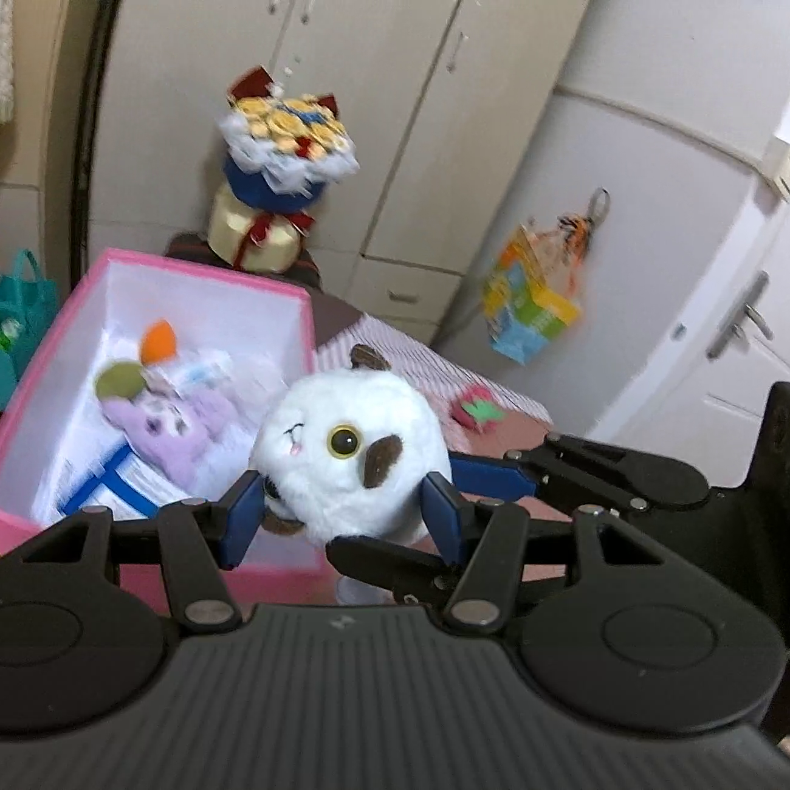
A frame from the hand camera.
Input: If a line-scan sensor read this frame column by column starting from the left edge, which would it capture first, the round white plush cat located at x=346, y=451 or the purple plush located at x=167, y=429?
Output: The purple plush
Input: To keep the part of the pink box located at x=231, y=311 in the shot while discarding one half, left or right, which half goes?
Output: Right
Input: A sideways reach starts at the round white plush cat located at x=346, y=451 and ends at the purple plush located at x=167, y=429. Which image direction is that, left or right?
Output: Left
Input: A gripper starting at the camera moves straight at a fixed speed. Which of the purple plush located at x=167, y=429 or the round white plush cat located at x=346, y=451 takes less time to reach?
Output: The round white plush cat
